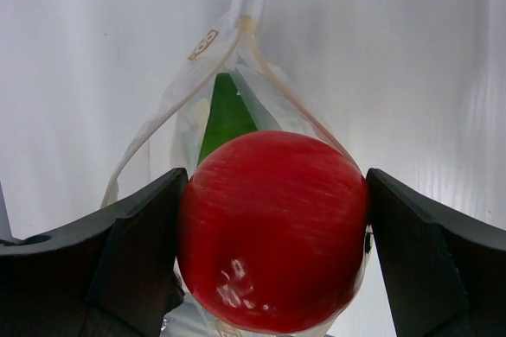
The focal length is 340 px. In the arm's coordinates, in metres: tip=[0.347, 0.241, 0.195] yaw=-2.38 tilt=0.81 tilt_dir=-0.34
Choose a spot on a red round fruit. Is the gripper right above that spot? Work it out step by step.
Red round fruit: pixel (273, 209)
Where the gripper would land: (276, 177)
Offset right in the image ≈ 0.018 m
Offset up in the image ≈ 0.003 m
Image right, in the arm's axes = (cos(yaw), sin(yaw)) = (cos(-2.38), sin(-2.38)) = (-0.724, -0.690)
Image up, in the arm's axes = (-sin(yaw), cos(yaw)) = (0.690, -0.724)
Move = offset right × image right + offset up × image up = 0.018 × (-0.724, -0.690) + 0.003 × (0.690, -0.724) = (-0.011, -0.015) m
Goal = tip + move = (0.347, 0.241) + (-0.011, -0.015) = (0.336, 0.226) m
Length of the move = √((-0.011)² + (-0.015)²) = 0.019 m
Lined up (within 0.02 m)? 0.019 < 0.02, so yes
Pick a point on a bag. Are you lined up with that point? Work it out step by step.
Bag: pixel (168, 140)
Where the gripper would land: (276, 177)
Offset right in the image ≈ -0.235 m
Offset up in the image ≈ -0.032 m (measured parallel to the ground, though from here the point appears above the landing spot)
Image right, in the arm's axes = (cos(yaw), sin(yaw)) = (cos(-2.38), sin(-2.38)) = (-0.724, -0.690)
Image up, in the arm's axes = (-sin(yaw), cos(yaw)) = (0.690, -0.724)
Move = offset right × image right + offset up × image up = -0.235 × (-0.724, -0.690) + (-0.032) × (0.690, -0.724) = (0.148, 0.185) m
Goal = tip + move = (0.347, 0.241) + (0.148, 0.185) = (0.495, 0.426) m
Length of the move = √(0.148² + 0.185²) = 0.237 m
Lined up (within 0.02 m)? 0.237 ≥ 0.02, so no
